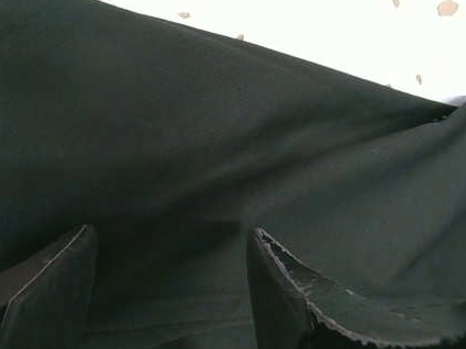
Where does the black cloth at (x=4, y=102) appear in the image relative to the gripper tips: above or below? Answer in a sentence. In the image, the black cloth at (x=4, y=102) is above the gripper tips.
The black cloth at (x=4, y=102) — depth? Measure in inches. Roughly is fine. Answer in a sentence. It's about 5 inches away.
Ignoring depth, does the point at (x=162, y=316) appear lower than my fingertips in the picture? Yes.
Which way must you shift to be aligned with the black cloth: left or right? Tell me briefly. Left.
